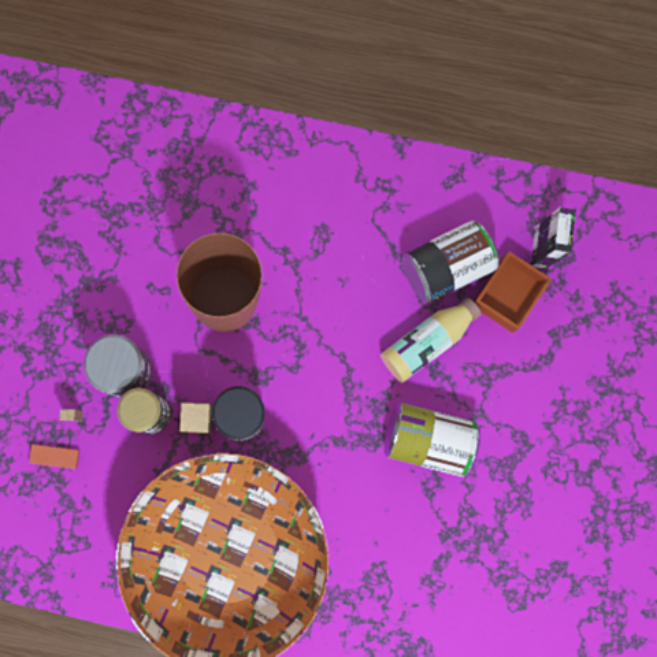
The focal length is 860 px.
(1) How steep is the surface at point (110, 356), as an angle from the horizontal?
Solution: 0 degrees
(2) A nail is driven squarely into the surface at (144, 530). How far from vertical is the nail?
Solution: 58 degrees
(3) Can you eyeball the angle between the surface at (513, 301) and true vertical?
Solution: 90 degrees
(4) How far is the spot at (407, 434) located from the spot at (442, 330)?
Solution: 15 cm
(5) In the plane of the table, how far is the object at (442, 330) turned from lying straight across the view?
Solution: 37 degrees
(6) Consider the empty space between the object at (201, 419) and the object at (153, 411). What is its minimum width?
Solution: 2 cm
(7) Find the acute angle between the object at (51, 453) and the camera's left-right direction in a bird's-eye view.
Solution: 6 degrees
